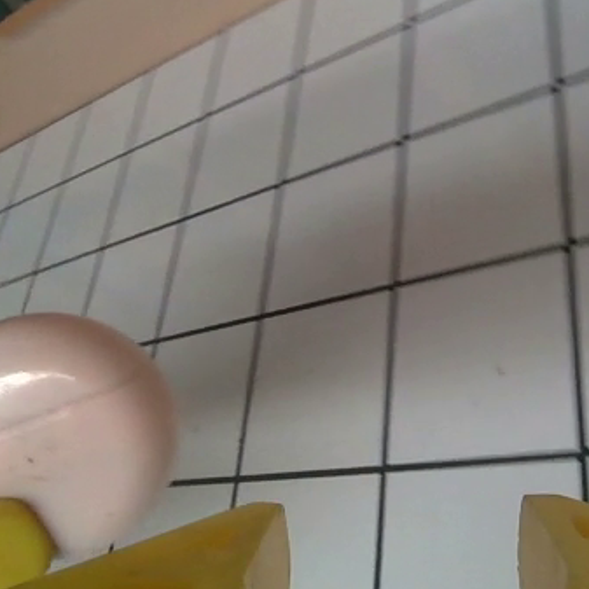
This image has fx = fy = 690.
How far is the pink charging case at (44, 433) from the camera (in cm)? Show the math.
Real span ≈ 3.5 cm
Endpoints: (17, 498), (92, 322)
Apparent span = √((92 − 17)² + (498 − 322)²) = 191 px
Depth = focal length × real span / apparent span = 690 × 3.5 / 191 = 12.6 cm
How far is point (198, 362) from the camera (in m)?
0.45
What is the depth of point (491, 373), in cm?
32.7
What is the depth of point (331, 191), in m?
0.45
